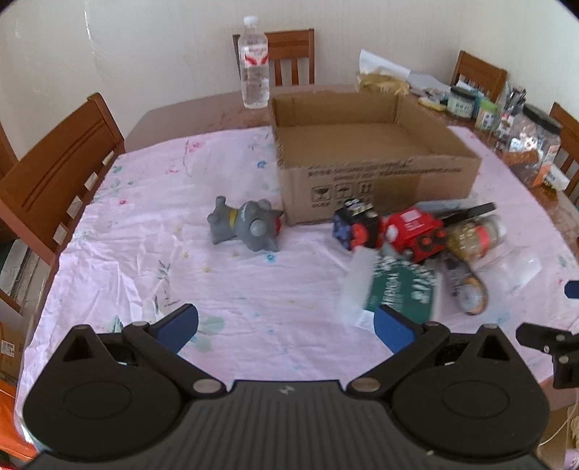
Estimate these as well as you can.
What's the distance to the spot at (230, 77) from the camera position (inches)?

I'd say 44.8 in.

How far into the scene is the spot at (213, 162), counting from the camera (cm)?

39.2 cm, roughly.

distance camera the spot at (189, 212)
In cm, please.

Around 31.7 cm.

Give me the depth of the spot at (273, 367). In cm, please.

19.8 cm or so.

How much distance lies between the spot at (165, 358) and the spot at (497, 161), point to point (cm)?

59.1 cm

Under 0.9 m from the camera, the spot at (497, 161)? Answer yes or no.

Yes

